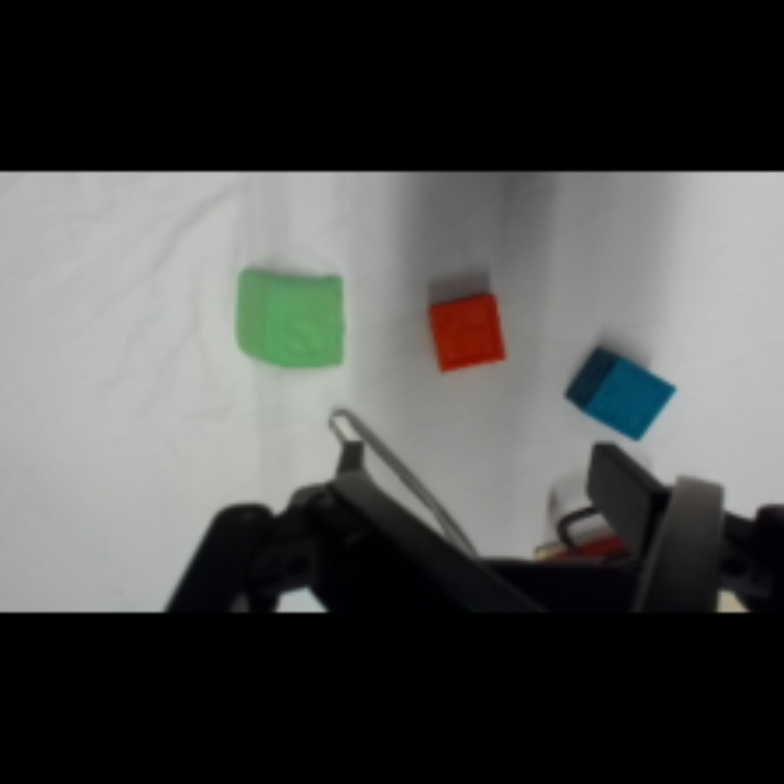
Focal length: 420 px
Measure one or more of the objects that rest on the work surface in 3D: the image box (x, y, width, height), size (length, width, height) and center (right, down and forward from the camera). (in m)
- blue cube: [567, 350, 109, 91], [0.065, 0.058, 0.053], [0.203, 0.000, 0.389] m
- green block: [238, 270, 108, 98], [0.095, 0.083, 0.047], [-0.095, -0.067, 0.394] m

